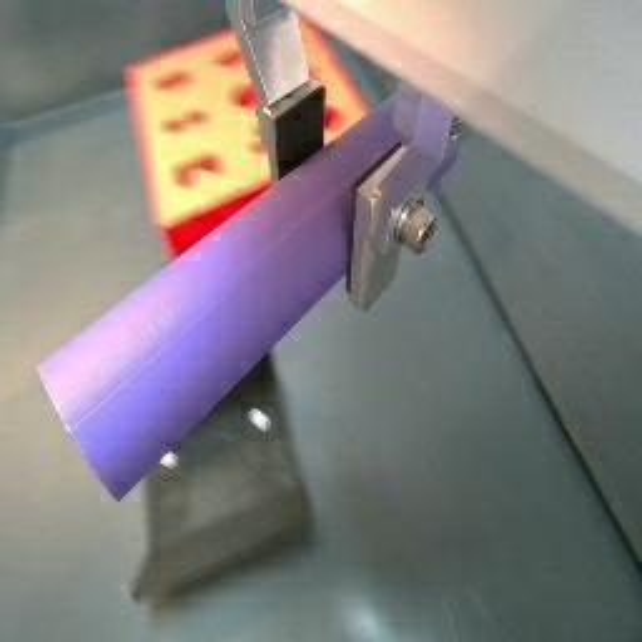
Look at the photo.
<question>I need to know which is nearer the camera, the spot at (542, 590) or the spot at (174, 76).</question>
<answer>spot at (542, 590)</answer>
<question>Distance of the spot at (593, 369) from the lens (m)? Just the number.</question>
<answer>0.292</answer>
<question>Is the spot at (367, 317) nearer the camera than the spot at (289, 279) is?</question>
<answer>no</answer>
<question>Camera distance of the spot at (319, 410) (m)? Just the number.</question>
<answer>0.330</answer>
<question>Depth estimate for the spot at (81, 472), please. Report lengths in m. Just the number.</question>
<answer>0.318</answer>
